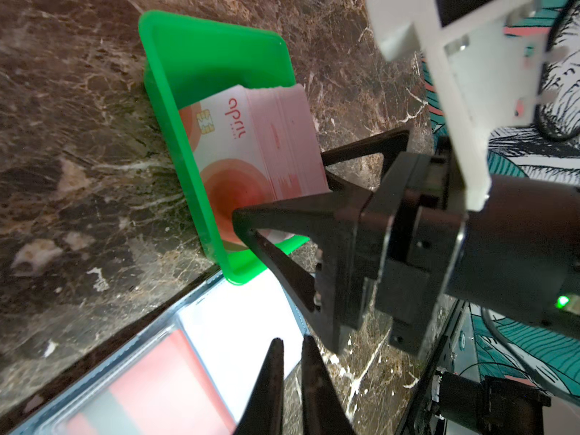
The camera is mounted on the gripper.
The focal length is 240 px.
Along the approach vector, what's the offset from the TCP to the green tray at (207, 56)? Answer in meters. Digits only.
0.104
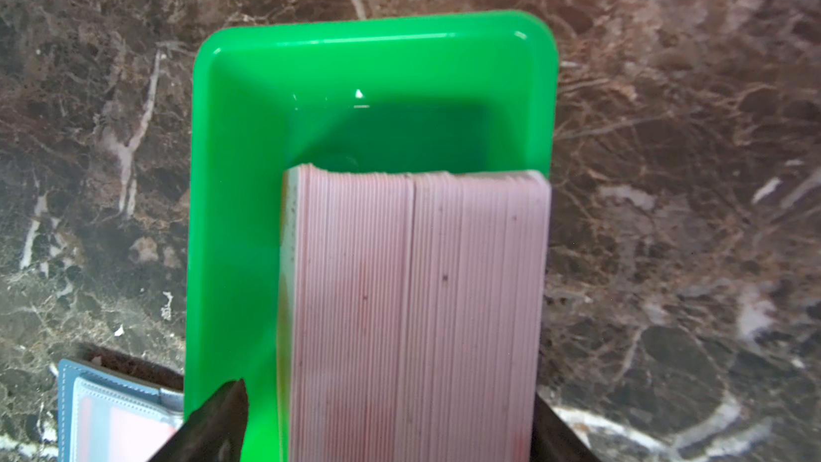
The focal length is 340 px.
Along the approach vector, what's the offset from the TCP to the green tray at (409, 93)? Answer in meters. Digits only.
0.055
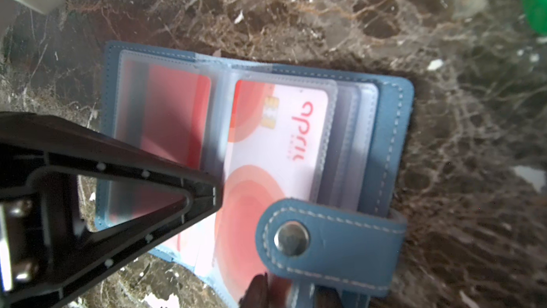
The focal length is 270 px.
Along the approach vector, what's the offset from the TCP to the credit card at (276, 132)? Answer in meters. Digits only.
0.038
